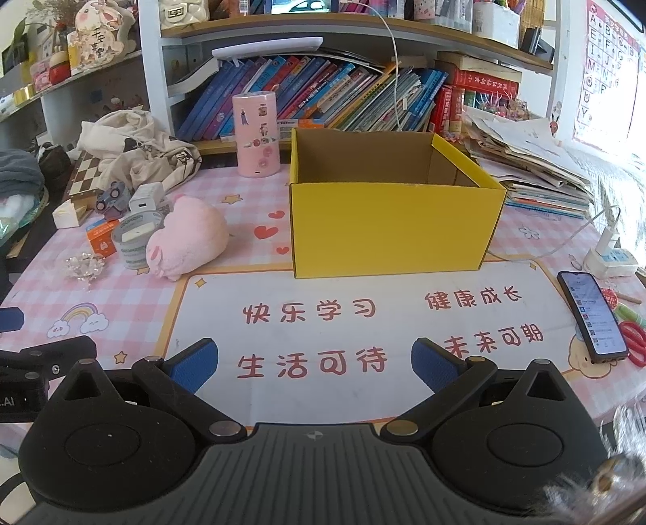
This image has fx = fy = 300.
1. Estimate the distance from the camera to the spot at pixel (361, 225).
The distance between the lens and the spot at pixel (361, 225) is 31.1cm.
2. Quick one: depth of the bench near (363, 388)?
From where the picture was taken, the bench near (363, 388) is about 24.6cm away.
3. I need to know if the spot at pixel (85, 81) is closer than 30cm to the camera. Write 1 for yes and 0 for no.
0
